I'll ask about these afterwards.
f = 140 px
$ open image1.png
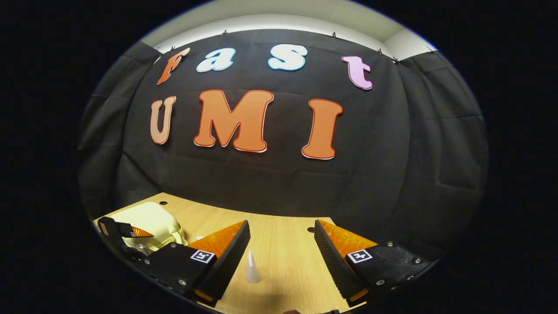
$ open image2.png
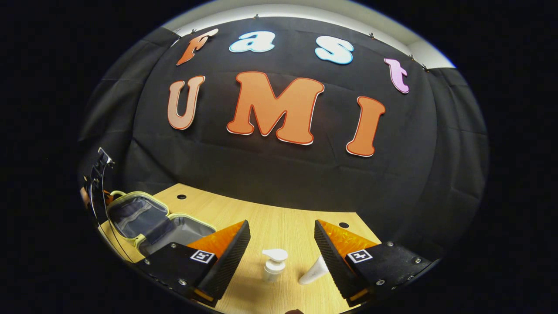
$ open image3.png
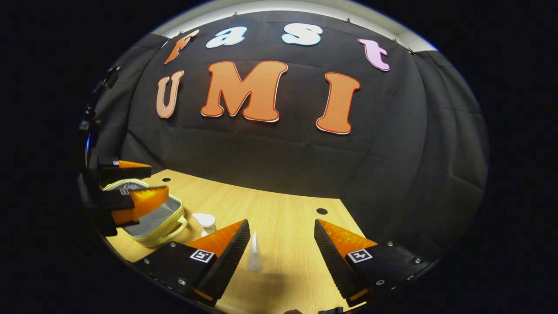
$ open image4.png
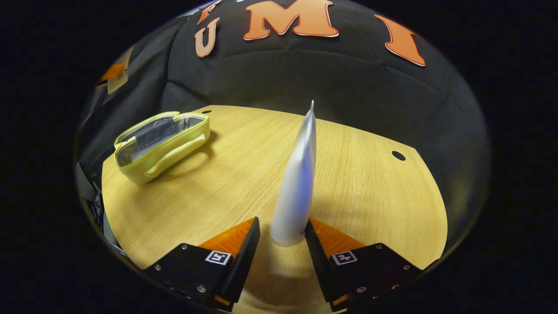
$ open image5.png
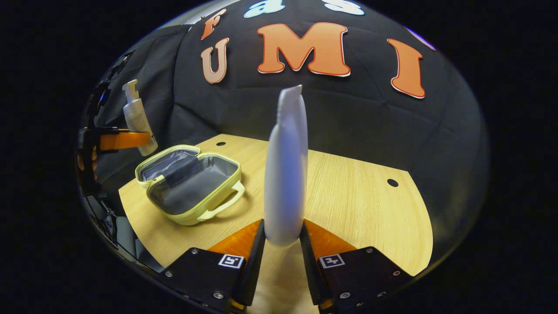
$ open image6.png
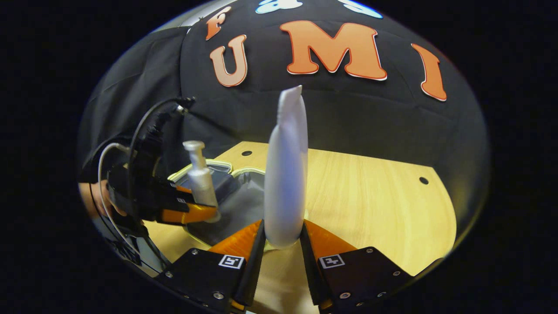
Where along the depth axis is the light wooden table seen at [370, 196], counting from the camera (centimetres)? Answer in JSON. {"result_cm": 37}
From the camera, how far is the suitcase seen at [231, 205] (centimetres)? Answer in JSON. {"result_cm": 38}
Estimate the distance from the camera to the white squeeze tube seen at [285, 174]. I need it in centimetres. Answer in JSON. {"result_cm": 9}
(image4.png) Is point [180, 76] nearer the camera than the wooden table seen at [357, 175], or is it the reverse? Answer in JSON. {"result": "wooden table seen at [357, 175]"}
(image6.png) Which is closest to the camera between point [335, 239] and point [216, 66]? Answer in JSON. {"result": "point [335, 239]"}
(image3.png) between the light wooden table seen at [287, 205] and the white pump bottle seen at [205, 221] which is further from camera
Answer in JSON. {"result": "light wooden table"}
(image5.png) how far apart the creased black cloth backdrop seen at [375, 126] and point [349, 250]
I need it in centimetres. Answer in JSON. {"result_cm": 54}
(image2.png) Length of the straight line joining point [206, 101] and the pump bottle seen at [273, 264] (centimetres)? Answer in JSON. {"result_cm": 69}
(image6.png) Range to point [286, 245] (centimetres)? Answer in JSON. {"result_cm": 11}
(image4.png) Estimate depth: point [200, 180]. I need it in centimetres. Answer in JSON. {"result_cm": 25}
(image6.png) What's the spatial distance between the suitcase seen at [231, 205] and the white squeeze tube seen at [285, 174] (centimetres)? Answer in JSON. {"result_cm": 36}
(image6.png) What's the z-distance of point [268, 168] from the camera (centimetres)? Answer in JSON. {"result_cm": 10}
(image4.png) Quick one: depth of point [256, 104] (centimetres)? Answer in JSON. {"result_cm": 60}
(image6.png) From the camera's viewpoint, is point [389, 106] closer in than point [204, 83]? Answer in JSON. {"result": true}
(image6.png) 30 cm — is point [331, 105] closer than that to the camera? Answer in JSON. {"result": false}
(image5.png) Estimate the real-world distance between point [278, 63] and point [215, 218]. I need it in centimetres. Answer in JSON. {"result_cm": 64}
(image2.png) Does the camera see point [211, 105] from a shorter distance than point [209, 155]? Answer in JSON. {"result": true}
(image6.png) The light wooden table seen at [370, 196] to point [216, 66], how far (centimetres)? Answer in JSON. {"result_cm": 91}
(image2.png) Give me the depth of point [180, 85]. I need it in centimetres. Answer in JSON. {"result_cm": 47}
